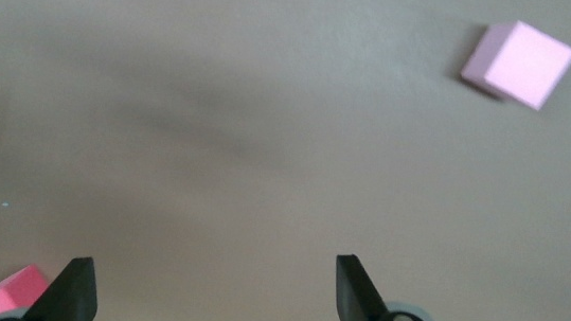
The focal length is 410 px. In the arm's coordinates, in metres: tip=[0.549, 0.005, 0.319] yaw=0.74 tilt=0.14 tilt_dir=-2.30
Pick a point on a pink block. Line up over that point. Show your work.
Pink block: at (518, 63)
Where the gripper would land: (270, 126)
Error right in the image ~ 0.242 m
Error up in the image ~ 0.073 m
Image right, in the arm's axes = (cos(yaw), sin(yaw)) = (cos(0.74), sin(0.74)) = (0.738, 0.674)
Image up, in the arm's axes = (-sin(yaw), cos(yaw)) = (-0.674, 0.738)
Move = error right * image right + error up * image up = 0.242 * (0.738, 0.674) + 0.073 * (-0.674, 0.738) = (0.129, 0.217) m
Goal = tip + move = (0.549, 0.005) + (0.129, 0.217) = (0.678, 0.222) m
Length of the move = sqrt(0.129**2 + 0.217**2) = 0.252 m
Lined up before the move (within 0.02 m)? 0.252 >= 0.02, so no
